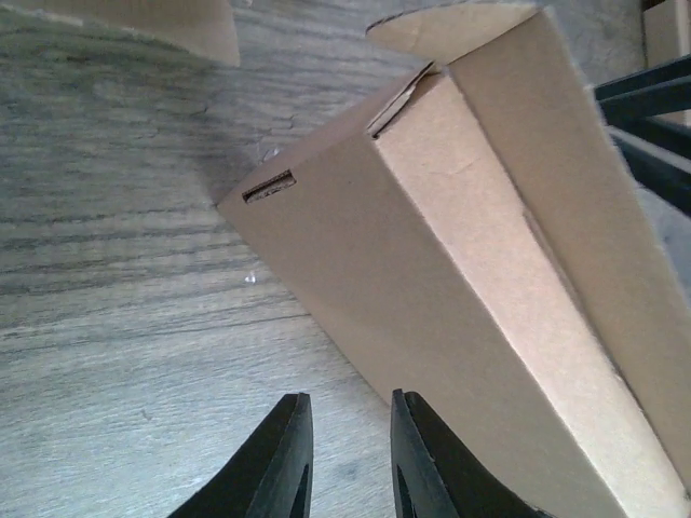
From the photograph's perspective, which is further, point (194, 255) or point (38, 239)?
point (194, 255)

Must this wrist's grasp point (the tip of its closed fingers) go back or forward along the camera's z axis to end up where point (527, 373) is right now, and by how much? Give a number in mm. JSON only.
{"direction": "forward", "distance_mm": 24}

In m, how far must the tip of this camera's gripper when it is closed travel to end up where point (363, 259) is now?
0.053

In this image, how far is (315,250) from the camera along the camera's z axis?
0.511ft

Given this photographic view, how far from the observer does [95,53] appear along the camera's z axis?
0.587 ft

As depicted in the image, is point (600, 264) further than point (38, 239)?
No

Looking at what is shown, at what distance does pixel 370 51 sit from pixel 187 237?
0.520ft

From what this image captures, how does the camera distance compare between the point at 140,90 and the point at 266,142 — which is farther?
the point at 266,142

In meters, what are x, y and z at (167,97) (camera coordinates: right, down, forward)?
(-0.084, -0.076, 0.193)

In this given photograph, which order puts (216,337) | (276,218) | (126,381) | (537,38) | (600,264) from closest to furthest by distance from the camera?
(537,38) → (600,264) → (276,218) → (126,381) → (216,337)

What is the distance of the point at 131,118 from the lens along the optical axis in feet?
0.607

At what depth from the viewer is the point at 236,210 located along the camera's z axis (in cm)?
18.6

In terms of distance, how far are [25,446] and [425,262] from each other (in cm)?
16.8

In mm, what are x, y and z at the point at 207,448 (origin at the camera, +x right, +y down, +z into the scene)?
(-66, 87, 196)

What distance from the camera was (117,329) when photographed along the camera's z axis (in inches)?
7.04

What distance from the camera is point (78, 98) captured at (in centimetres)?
17.5

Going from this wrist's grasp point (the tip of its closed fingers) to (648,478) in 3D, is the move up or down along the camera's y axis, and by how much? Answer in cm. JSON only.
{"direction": "down", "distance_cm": 4.0}

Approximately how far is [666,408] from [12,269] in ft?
0.775

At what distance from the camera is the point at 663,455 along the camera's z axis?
0.149m

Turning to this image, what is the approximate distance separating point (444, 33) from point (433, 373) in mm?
120

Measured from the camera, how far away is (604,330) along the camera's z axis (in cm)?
12.6

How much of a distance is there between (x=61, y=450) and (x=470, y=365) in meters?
0.162

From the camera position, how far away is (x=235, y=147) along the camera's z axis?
20.9 cm

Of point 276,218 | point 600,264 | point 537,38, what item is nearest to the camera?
point 537,38

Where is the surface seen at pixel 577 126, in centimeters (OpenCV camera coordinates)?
(4.8, -2.9, 8.9)

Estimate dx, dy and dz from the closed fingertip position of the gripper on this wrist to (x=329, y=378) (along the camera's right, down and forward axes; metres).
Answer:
(-0.012, 0.029, 0.137)

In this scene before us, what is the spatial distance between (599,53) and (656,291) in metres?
0.392
